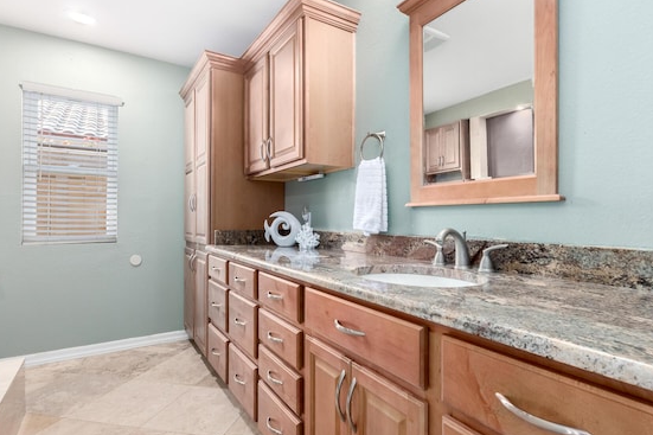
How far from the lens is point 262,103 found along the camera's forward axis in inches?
94.5

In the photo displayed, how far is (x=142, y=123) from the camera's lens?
128 inches

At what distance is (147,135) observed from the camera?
10.7 ft

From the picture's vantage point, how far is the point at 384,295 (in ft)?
2.75

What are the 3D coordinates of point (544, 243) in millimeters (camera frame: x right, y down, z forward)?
(712, 85, 1100)

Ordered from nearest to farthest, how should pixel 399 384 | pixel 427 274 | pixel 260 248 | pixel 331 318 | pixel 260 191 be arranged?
1. pixel 399 384
2. pixel 331 318
3. pixel 427 274
4. pixel 260 248
5. pixel 260 191

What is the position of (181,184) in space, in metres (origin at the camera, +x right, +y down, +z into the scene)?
(-1.35, -0.31, 3.39)

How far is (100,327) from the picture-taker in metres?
3.07

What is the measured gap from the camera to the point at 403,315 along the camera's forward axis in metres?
0.82

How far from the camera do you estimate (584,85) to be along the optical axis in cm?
101

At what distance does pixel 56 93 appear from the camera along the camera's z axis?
9.62ft

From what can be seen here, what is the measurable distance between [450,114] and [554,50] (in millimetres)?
429

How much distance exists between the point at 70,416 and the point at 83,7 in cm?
262

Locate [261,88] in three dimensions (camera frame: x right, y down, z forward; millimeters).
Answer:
(-435, -874, 2413)

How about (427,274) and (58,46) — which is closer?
(427,274)

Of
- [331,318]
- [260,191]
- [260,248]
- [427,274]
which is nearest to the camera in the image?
[331,318]

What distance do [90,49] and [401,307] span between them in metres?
3.50

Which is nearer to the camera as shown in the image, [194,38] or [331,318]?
[331,318]

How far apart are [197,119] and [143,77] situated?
813 millimetres

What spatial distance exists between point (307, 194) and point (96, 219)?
1.88 m

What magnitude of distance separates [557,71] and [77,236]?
3452 millimetres

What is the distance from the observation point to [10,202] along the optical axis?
9.16ft

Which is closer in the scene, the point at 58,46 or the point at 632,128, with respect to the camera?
the point at 632,128
